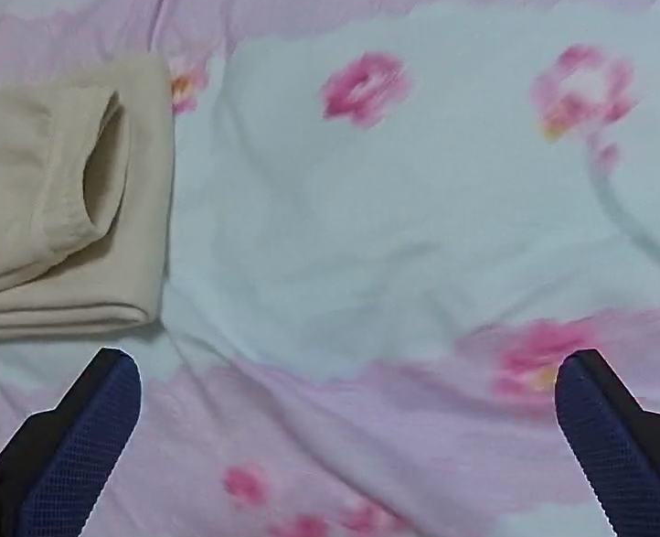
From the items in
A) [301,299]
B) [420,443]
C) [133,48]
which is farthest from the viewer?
[133,48]

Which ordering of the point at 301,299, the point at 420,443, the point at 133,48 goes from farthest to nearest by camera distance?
the point at 133,48, the point at 301,299, the point at 420,443

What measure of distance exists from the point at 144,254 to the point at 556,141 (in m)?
0.292

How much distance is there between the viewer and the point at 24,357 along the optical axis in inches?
14.78

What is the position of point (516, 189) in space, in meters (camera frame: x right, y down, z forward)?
(0.119, -0.049, 0.345)

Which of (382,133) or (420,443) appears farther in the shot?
(382,133)

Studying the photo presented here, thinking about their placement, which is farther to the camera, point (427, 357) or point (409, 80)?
point (409, 80)

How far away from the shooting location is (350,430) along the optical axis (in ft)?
1.078

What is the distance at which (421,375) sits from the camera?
334mm

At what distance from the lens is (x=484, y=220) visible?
0.340m

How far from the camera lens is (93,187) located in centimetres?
38.2

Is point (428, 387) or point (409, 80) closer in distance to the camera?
point (428, 387)

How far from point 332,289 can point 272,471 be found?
0.395 ft

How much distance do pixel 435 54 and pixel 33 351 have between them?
1.233ft

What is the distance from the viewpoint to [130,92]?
444 millimetres

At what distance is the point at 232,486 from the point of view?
0.327m

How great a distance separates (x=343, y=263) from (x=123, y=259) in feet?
0.486

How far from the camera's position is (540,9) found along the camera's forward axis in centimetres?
39.8

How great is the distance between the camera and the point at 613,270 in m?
0.329

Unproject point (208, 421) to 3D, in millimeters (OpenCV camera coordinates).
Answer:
(-77, 99, 350)

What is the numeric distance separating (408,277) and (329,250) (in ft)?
0.178

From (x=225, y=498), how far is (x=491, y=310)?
0.653 ft

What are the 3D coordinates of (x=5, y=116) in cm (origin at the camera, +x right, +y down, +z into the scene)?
(-26.7, -11.6, 39.6)
